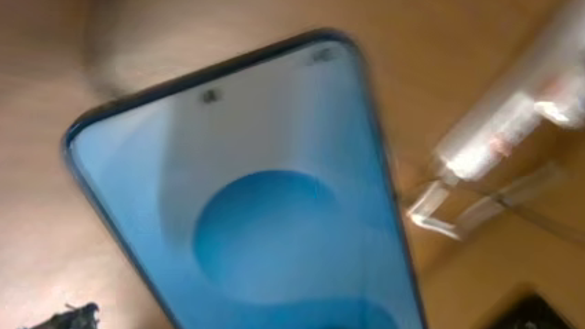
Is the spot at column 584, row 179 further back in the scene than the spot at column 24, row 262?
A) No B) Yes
B)
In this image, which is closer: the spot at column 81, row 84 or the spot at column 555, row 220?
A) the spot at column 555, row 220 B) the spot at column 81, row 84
B)
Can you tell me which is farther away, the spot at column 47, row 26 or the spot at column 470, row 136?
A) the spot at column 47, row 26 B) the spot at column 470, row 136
B)
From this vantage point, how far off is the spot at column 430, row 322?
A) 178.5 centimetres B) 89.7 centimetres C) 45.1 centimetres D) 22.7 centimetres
B)
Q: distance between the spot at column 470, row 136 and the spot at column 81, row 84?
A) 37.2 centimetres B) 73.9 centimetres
A)
